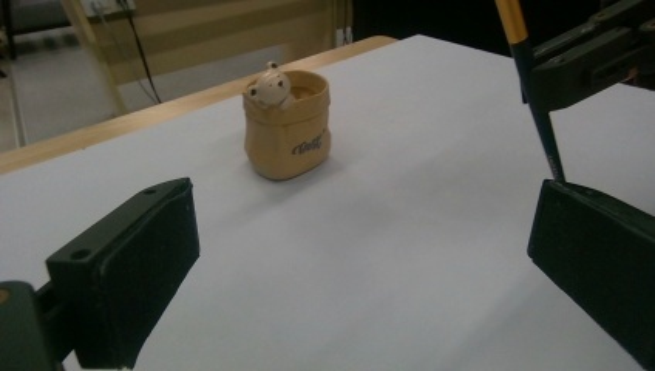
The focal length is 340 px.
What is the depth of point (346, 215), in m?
0.28
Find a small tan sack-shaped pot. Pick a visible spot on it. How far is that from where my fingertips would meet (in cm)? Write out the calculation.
Where the fingertips would meet: pixel (357, 191), depth ≈ 11.2 cm
Small tan sack-shaped pot: pixel (288, 132), depth ≈ 28.6 cm
Ahead = object depth - fingertip depth = 28.6 - 11.2 = 17.4 cm
Right of the fingertips ≈ -4.3 cm
Down from the fingertips ≈ -4.7 cm
Straight-line distance = √(ahead² + right² + down²) = √(17.4² + (-4.3)² + (-4.7)²) = 18.5 cm
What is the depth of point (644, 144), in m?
0.35
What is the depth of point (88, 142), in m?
0.42
